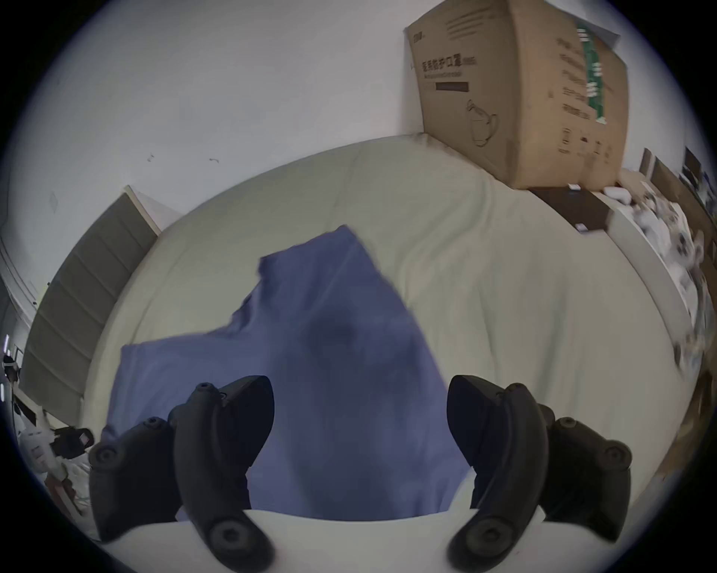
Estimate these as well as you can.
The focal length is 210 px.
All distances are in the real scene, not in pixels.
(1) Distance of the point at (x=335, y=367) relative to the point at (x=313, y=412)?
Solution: 4.9 cm.
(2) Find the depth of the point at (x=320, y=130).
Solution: 69.5 cm.
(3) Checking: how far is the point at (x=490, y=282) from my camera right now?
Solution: 22.1 cm.
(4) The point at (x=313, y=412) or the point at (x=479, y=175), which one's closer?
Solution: The point at (x=313, y=412).
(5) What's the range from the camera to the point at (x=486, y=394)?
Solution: 6.7 cm.
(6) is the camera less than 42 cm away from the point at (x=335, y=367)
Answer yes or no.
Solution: Yes.
